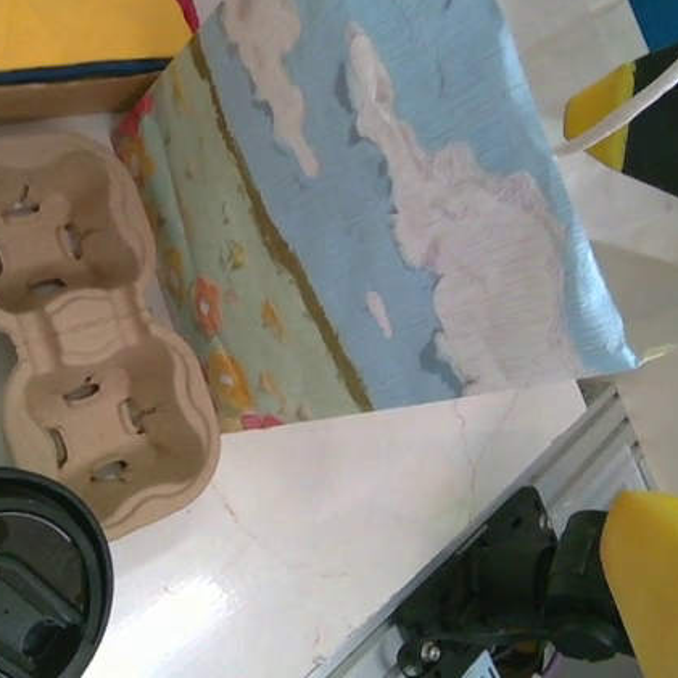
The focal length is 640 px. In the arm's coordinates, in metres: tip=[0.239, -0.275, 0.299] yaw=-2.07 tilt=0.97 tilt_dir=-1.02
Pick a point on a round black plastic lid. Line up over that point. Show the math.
Round black plastic lid: at (39, 596)
Where the gripper would land: (9, 522)
Offset right in the picture ≈ 0.013 m
Offset up in the picture ≈ -0.025 m
Picture right, in the arm's axes = (cos(yaw), sin(yaw)) = (cos(-2.07), sin(-2.07)) = (-0.479, -0.878)
Picture up, in the arm's axes = (-sin(yaw), cos(yaw)) = (0.878, -0.479)
Move = offset right · picture right + offset up · picture up = 0.013 · (-0.479, -0.878) + (-0.025) · (0.878, -0.479) = (-0.028, 0.001) m
Target = tip + move = (0.239, -0.275) + (-0.028, 0.001) = (0.211, -0.274) m
Distance to move = √((-0.028)² + 0.001²) = 0.028 m
Lined up to begin with (within 0.02 m)? 0.028 ≥ 0.02, so no
